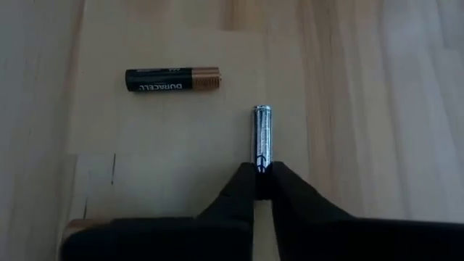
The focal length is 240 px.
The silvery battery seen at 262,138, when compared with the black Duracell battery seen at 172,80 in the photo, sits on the right.
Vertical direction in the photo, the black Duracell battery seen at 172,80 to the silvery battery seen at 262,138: down.
